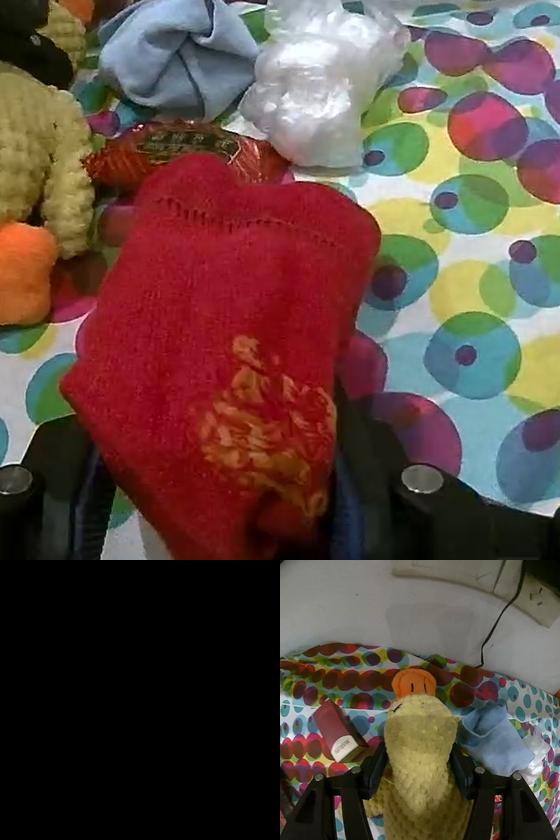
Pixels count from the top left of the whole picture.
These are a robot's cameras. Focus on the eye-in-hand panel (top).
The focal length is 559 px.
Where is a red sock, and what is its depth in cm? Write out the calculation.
Position in the image: (241, 332)
Opposite edges: (76, 342), (335, 414)
Apparent size = √((335 - 76)² + (414 - 342)²) = 269 px
Actual size ≈ 4.5 cm
Depth = focal length · actual size / apparent size = 559 · 4.5 / 269 = 9.4 cm
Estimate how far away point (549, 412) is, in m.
0.101
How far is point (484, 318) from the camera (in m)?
0.128
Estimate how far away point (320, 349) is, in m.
0.093
